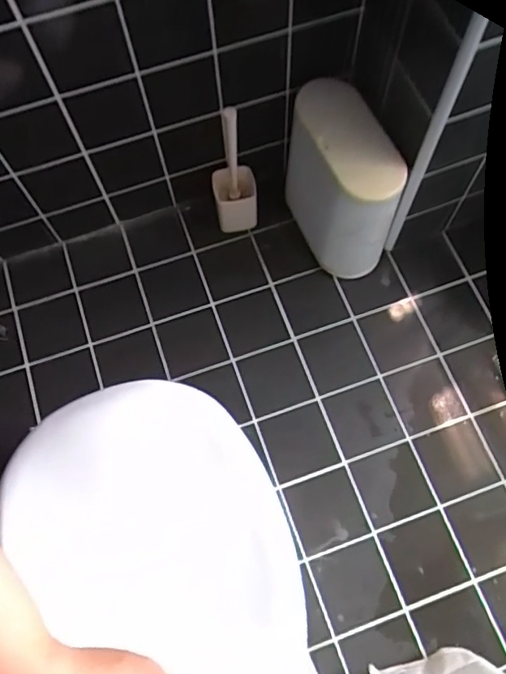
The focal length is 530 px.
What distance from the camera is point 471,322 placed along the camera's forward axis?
124.3 centimetres

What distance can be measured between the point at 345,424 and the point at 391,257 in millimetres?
415

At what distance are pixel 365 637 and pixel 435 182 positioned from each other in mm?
907

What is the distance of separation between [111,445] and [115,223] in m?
0.74

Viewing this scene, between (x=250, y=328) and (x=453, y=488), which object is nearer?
(x=453, y=488)

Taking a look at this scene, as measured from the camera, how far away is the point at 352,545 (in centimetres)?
108.9

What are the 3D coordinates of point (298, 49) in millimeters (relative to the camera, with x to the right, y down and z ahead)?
(90, -578, 1069)

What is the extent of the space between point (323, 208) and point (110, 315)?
1.849ft

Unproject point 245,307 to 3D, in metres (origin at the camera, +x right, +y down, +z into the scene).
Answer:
(-0.019, -0.071, 1.284)

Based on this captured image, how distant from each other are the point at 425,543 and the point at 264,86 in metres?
0.99

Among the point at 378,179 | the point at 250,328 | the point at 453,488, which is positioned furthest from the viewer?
the point at 250,328

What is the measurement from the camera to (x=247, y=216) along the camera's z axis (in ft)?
4.27

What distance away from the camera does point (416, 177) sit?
1.04m

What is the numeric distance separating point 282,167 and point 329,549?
0.92 metres

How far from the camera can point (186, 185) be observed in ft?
4.29

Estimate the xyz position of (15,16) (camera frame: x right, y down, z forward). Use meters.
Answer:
(-0.356, -0.479, 0.797)

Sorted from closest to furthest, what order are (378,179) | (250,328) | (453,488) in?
(378,179)
(453,488)
(250,328)

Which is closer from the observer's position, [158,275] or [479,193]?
[479,193]

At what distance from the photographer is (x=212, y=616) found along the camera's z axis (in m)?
0.68

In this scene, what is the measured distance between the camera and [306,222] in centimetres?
122.4

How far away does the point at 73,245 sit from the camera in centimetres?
134.8

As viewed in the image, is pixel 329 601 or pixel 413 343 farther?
pixel 413 343

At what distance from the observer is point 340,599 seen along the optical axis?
3.472ft
